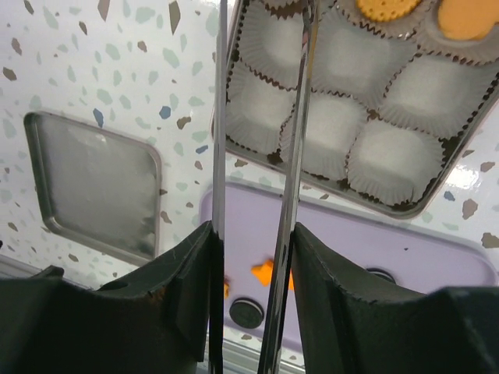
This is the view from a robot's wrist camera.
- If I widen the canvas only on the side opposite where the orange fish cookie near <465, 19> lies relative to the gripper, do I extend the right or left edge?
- Left
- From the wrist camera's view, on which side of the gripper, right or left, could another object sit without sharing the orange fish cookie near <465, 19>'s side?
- Left
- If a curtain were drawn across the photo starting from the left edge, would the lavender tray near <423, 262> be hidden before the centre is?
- No
